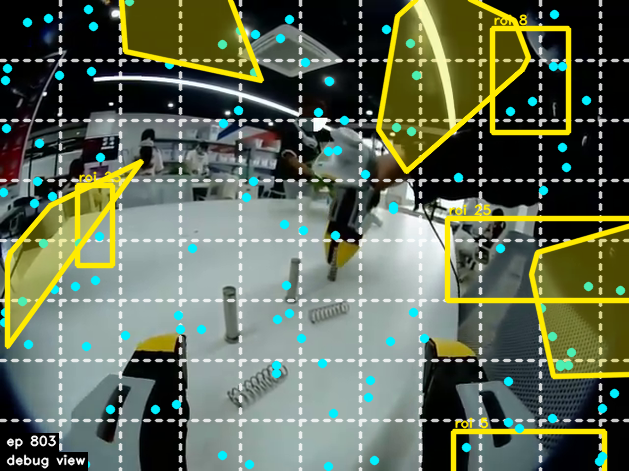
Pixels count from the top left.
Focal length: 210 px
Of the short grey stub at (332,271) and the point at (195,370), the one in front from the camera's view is the point at (195,370).
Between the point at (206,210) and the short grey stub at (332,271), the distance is 71.0 cm.
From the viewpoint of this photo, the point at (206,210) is 81.9 cm away.
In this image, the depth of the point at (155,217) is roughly 61.2 cm.
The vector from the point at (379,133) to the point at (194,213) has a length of 488.7 cm.
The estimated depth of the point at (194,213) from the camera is 73.2 cm.
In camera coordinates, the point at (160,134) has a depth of 303.2 cm.
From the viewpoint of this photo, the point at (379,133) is 433.5 cm away.
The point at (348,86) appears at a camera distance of 288.7 cm.
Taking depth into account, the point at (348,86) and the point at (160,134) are 384.9 cm apart.
